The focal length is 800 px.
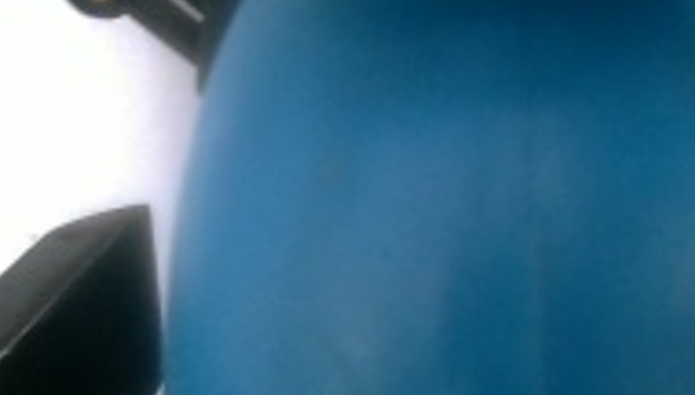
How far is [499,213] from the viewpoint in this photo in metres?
0.061

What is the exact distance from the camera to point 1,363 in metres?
0.072

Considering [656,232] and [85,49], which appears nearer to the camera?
[656,232]

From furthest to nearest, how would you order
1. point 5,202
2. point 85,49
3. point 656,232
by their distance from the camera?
point 5,202 > point 85,49 > point 656,232

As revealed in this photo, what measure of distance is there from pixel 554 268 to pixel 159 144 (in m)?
0.225

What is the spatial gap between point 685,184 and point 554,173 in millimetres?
11

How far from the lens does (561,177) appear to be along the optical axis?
61 millimetres

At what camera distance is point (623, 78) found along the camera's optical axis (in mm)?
62

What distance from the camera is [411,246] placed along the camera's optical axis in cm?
6.2

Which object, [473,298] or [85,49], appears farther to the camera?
[85,49]

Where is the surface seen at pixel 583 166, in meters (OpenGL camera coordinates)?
(0.018, 0.002, -0.061)

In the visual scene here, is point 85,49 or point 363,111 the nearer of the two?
point 363,111

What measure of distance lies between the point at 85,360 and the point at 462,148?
5.1cm

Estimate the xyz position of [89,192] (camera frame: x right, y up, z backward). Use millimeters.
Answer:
(-89, 2, -278)

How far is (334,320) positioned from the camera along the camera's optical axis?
0.062 m

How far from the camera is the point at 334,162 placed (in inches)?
2.54

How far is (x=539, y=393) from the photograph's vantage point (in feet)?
0.197

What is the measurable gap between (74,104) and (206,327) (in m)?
0.219

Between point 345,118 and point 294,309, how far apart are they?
0.052ft

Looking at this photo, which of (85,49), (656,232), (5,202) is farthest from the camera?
(5,202)

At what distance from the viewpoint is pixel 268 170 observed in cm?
6.7

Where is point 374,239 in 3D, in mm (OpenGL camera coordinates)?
(2, -3, -62)
